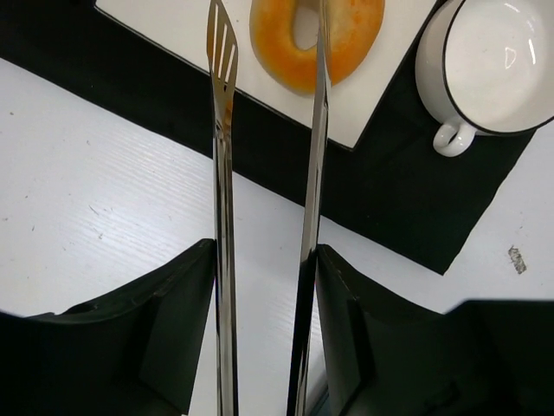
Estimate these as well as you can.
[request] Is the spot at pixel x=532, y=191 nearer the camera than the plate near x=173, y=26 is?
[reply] no
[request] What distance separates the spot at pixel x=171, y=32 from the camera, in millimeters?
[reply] Close to 241 millimeters.
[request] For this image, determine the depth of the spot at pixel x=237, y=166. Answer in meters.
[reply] Approximately 0.280 meters.
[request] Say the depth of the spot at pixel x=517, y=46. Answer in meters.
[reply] Depth: 0.257 meters.
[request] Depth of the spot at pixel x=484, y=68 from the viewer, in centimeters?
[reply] It's roughly 26.4 centimeters from the lens.
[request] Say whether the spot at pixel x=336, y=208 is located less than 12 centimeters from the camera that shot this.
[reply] no
